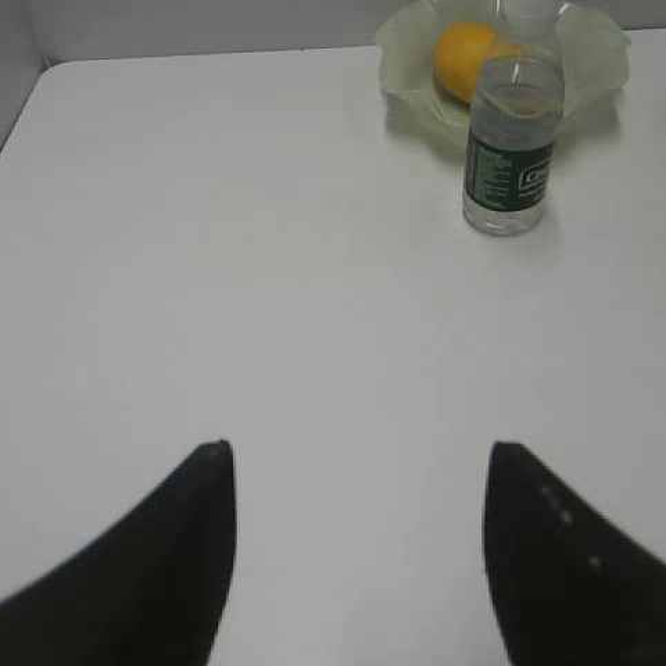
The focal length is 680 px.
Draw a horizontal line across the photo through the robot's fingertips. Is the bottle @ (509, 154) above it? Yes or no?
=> Yes.
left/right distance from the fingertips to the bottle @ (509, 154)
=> I'd say 10.5cm right.
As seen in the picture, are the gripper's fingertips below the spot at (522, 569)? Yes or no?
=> No.
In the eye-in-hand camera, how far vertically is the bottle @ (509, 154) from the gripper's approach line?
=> Target offset 0.7cm up.
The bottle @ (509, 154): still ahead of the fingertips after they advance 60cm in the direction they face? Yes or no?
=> no
